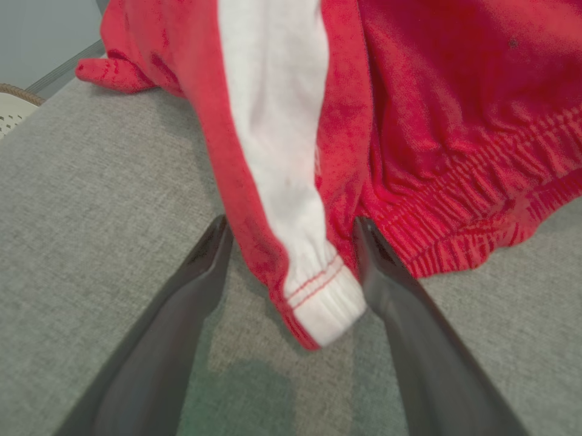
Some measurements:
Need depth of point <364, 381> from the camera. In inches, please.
3.8 inches.

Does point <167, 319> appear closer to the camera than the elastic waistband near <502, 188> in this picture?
Yes

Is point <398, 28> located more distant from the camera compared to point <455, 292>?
No

